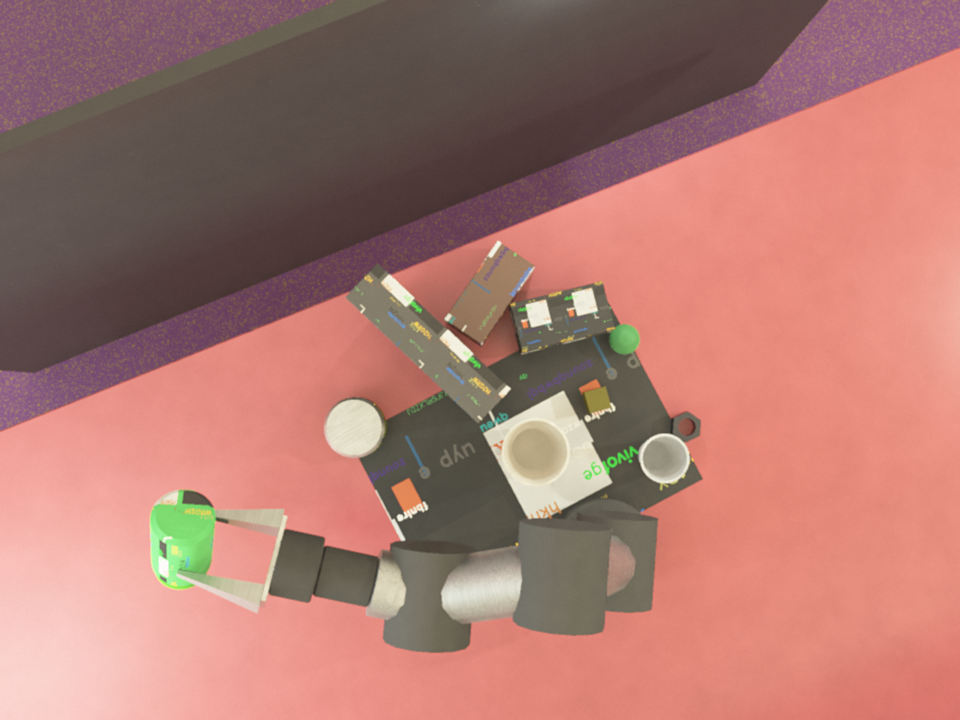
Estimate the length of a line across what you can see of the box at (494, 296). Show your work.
True size ≈ 6.2 cm
Edge pixels: (471, 281), (508, 306)
Size in pixels = sqrt((508 - 471)^2 + (306 - 281)^2) = 45 px
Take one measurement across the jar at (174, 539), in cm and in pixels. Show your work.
True size ≈ 6.6 cm
Edge pixels: (151, 539), (213, 539)
Size in pixels = 213 - 151 = 62 px
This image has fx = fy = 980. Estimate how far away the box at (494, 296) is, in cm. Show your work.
Distance = focal length * true size / size in pixels = 980 * 6.2 / 45 = 135.0 cm
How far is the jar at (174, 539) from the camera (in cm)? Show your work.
Distance = focal length * true size / size in pixels = 980 * 6.6 / 62 = 104.3 cm
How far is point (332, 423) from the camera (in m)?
1.37
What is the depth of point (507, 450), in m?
1.34
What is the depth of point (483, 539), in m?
1.40
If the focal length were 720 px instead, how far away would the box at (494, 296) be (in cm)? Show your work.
Distance = focal length * true size / size in pixels = 720 * 6.2 / 45 = 99.2 cm
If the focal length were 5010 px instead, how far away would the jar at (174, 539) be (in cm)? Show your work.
Distance = focal length * true size / size in pixels = 5010 * 6.6 / 62 = 533.3 cm
